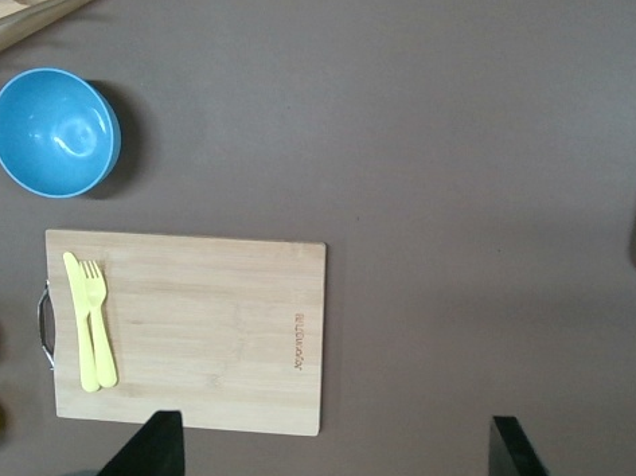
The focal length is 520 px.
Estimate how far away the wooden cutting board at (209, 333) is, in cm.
63.5
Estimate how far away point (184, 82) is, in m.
0.584
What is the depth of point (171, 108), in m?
0.590
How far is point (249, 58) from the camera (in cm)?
57.7
